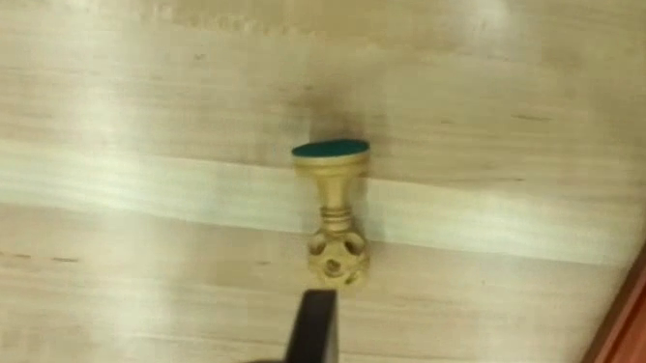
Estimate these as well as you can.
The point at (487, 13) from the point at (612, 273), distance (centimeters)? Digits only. 11.9
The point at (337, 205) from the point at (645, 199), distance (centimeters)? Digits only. 12.7
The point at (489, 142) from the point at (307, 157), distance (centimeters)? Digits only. 7.5
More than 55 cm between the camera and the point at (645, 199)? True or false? False
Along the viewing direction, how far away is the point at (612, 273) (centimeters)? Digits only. 28.5
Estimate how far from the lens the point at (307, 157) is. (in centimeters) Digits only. 26.4
